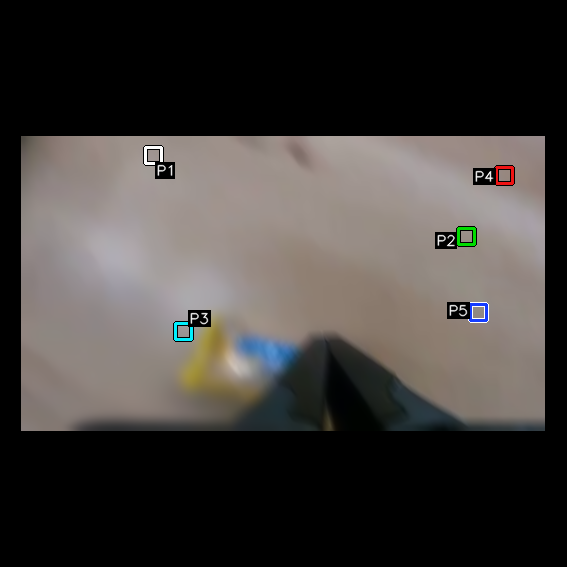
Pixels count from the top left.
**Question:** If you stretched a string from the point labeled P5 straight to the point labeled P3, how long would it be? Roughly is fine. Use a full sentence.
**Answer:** A straight line from the point labeled P5 to the point labeled P3 would be 0.10 metres long.

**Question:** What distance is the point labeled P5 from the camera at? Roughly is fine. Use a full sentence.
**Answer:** The camera depth at the point labeled P5 is 0.11 metres.

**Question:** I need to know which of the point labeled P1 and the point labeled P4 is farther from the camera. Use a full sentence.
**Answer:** Depth comparison of the point labeled P1 and the point labeled P4: the farther is the point labeled P1.

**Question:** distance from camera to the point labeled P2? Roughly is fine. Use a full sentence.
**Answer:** The camera depth at the point labeled P2 is 0.12 metres.

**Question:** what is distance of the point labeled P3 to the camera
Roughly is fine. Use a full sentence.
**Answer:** The distance between the camera and the point labeled P3 comes out to 0.13 metres.

